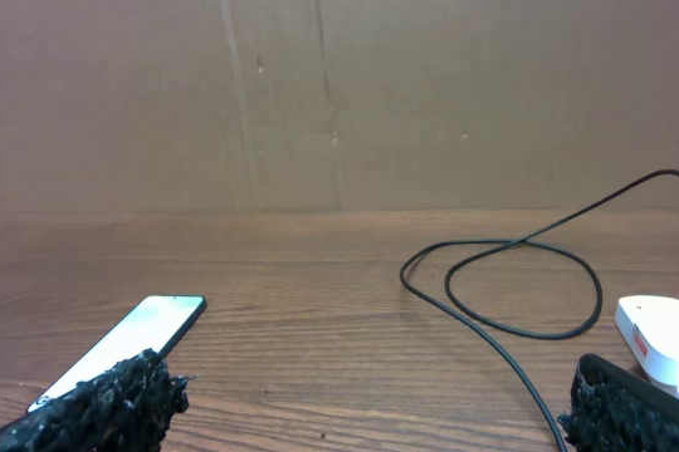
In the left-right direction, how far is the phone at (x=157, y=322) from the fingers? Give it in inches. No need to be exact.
Left 9 inches.
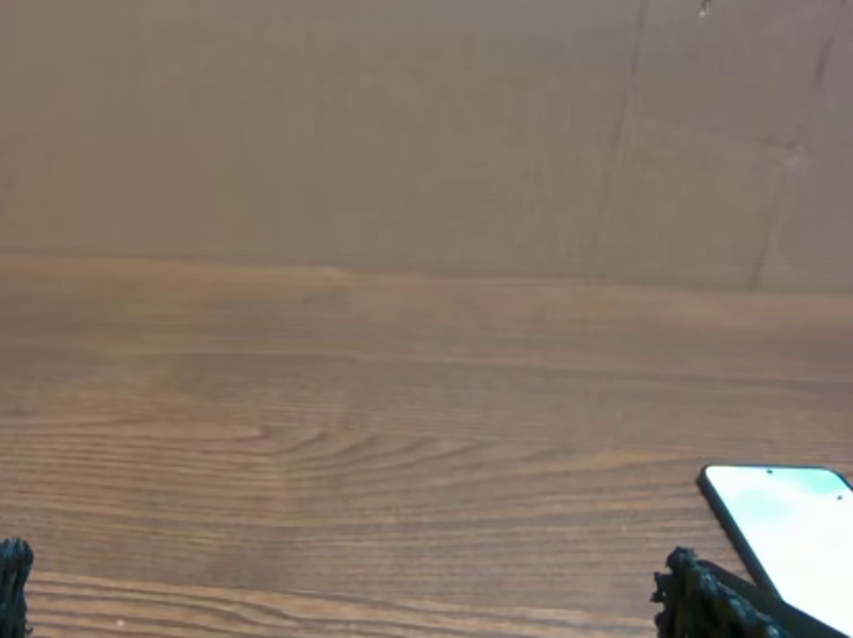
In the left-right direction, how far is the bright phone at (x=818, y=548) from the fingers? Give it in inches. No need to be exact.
Right 9 inches.
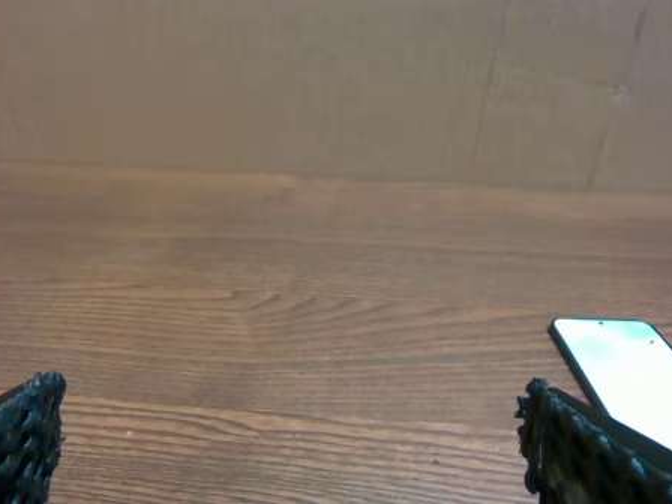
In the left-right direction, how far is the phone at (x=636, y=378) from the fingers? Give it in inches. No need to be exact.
Right 9 inches.
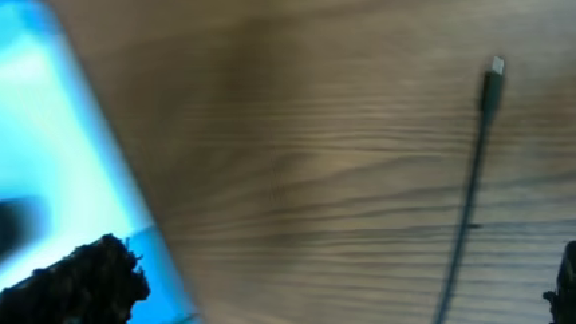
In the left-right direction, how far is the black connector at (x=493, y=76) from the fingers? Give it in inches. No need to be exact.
Right 3 inches.
